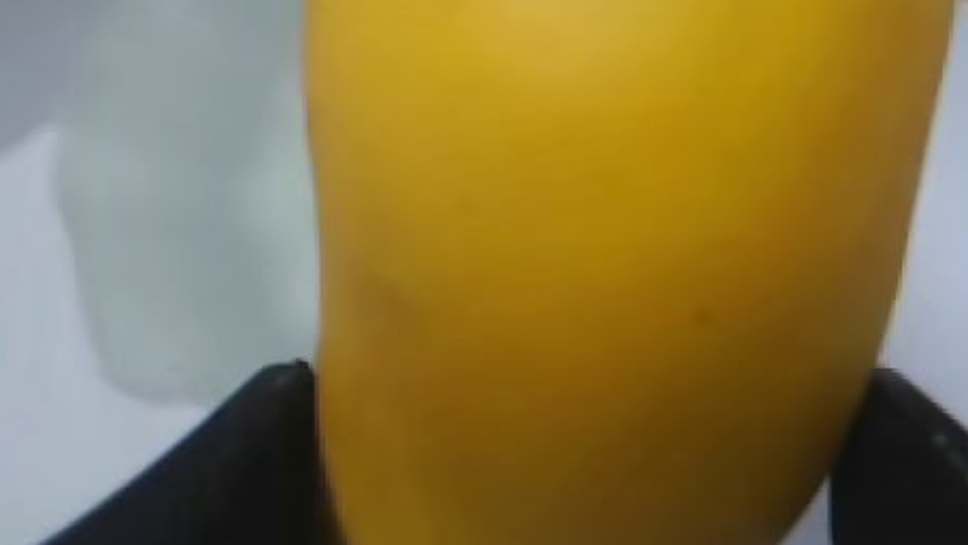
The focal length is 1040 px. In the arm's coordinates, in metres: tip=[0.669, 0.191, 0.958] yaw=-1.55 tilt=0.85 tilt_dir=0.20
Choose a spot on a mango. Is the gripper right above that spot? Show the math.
Mango: at (615, 113)
Where the gripper would land: (575, 470)
Error right in the picture ~ 0.013 m
Error up in the picture ~ 0.015 m
Picture right, in the arm's axes = (cos(yaw), sin(yaw)) = (cos(-1.55), sin(-1.55)) = (0.021, -1.000)
Picture up, in the arm's axes = (-sin(yaw), cos(yaw)) = (1.000, 0.021)
Move = error right * picture right + error up * picture up = 0.013 * (0.021, -1.000) + 0.015 * (1.000, 0.021) = (0.015, -0.013) m
Target = tip + move = (0.669, 0.191) + (0.015, -0.013) = (0.684, 0.178) m
Length of the move = sqrt(0.015**2 + (-0.013)**2) = 0.01985 m
Lined up (within 0.02 m)? 0.01985 < 0.02, so yes
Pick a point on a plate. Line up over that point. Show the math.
Plate: at (192, 201)
Where the gripper would land: (575, 470)
Error right in the picture ~ -0.149 m
Error up in the picture ~ 0.113 m
Picture right, in the arm's axes = (cos(yaw), sin(yaw)) = (cos(-1.55), sin(-1.55)) = (0.021, -1.000)
Picture up, in the arm's axes = (-sin(yaw), cos(yaw)) = (1.000, 0.021)
Move = error right * picture right + error up * picture up = -0.149 * (0.021, -1.000) + 0.113 * (1.000, 0.021) = (0.110, 0.151) m
Target = tip + move = (0.669, 0.191) + (0.110, 0.151) = (0.779, 0.342) m
Length of the move = sqrt(0.110**2 + 0.151**2) = 0.187 m
Lined up to begin with (within 0.02 m)? 0.187 >= 0.02, so no
